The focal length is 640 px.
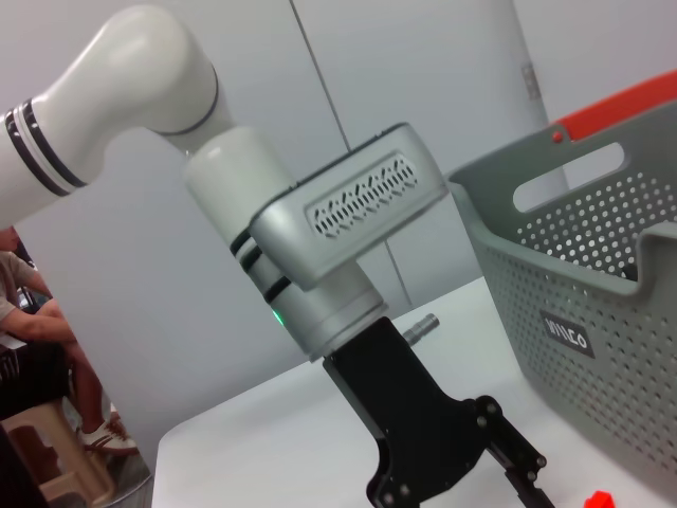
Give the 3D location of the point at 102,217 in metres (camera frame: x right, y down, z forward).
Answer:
(-0.287, -0.048, 0.765)

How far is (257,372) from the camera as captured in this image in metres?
0.845

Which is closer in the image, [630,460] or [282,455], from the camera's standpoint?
[630,460]

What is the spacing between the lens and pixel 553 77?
761mm

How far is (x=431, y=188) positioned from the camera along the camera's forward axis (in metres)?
0.361

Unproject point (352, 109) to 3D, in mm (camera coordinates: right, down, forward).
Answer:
(10, -182, 786)

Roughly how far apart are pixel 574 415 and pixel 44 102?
1.364 ft

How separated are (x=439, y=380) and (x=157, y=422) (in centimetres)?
40.6

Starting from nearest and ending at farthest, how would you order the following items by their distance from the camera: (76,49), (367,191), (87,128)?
(367,191) → (87,128) → (76,49)

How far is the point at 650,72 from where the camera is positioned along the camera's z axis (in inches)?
24.30

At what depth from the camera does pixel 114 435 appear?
2.255 meters

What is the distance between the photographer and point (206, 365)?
0.831 meters

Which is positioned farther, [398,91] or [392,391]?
[398,91]

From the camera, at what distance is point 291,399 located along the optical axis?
0.722 metres

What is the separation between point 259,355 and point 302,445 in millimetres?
237

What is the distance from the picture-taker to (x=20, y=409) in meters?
2.069

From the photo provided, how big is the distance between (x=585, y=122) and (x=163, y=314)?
53.4 cm

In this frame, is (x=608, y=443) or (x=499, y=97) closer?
(x=608, y=443)

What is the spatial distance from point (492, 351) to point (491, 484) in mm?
194

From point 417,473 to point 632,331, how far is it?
0.463ft

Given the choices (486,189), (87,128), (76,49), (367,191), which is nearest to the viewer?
(367,191)

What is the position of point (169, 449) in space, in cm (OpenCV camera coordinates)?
(-19.8, 21.7, 73.1)

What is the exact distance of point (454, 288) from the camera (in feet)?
2.860
